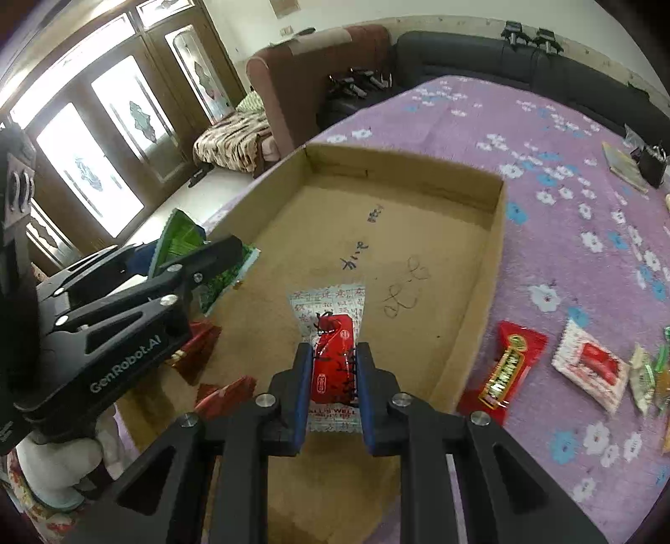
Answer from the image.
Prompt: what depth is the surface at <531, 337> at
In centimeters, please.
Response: The distance between the camera and the surface at <531, 337> comes out to 11.7 cm.

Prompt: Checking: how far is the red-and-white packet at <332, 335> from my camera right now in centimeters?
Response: From the lens, the red-and-white packet at <332, 335> is about 11.5 cm away.

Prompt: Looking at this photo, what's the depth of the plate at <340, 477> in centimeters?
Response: This image doesn't seem to have a plate in it.

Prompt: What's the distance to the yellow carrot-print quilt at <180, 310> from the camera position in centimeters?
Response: No yellow carrot-print quilt in view, so I can't say.

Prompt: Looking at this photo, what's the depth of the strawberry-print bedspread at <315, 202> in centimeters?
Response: I don't see a strawberry-print bedspread.

